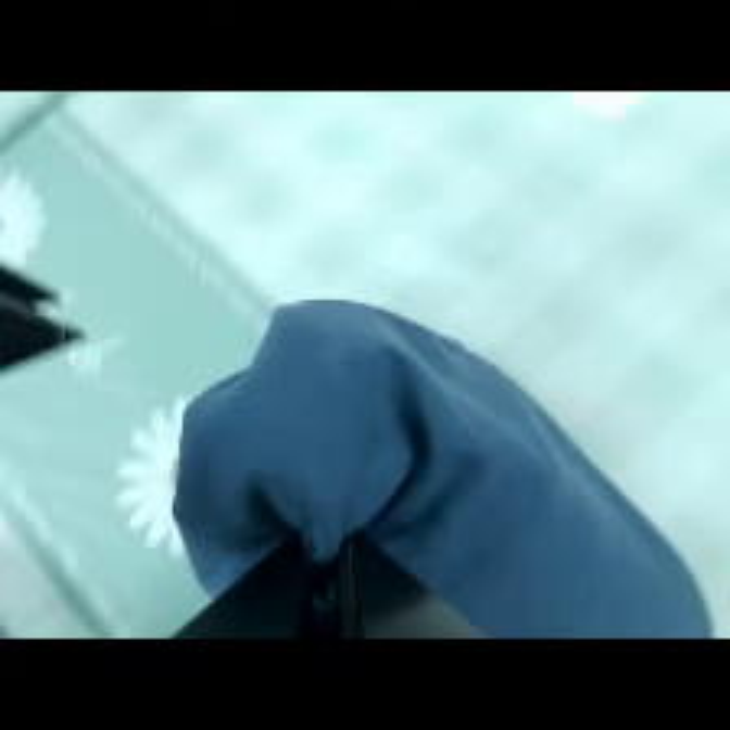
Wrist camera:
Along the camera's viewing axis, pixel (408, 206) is 56.0 cm out.
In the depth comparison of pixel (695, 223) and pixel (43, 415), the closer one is pixel (695, 223).
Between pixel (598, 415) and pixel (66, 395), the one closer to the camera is pixel (598, 415).
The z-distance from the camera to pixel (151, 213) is 62.7 cm.
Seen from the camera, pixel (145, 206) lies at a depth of 63.1 cm.
